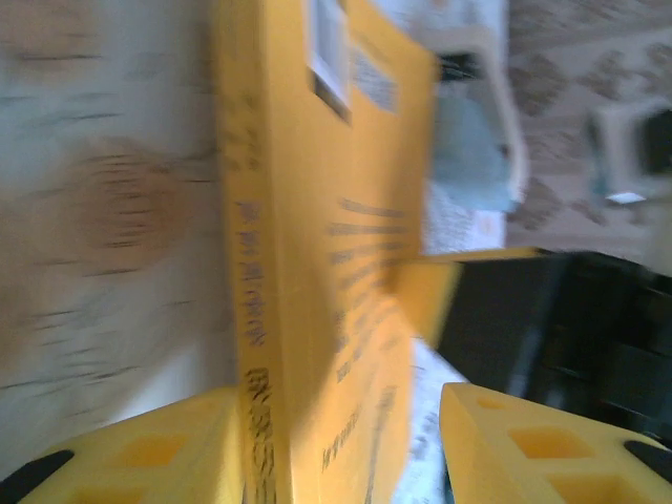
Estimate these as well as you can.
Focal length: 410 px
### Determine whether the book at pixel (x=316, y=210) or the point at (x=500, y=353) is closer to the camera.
The book at pixel (x=316, y=210)

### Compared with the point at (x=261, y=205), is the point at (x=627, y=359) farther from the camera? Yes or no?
Yes

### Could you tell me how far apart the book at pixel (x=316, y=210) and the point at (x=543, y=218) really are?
47.8 centimetres

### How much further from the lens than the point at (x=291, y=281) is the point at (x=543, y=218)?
41.2 centimetres

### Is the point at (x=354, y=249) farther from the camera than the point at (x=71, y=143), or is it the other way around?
The point at (x=354, y=249)

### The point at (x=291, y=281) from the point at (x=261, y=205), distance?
1.9 centimetres

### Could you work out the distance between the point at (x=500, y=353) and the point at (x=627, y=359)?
3.8 centimetres

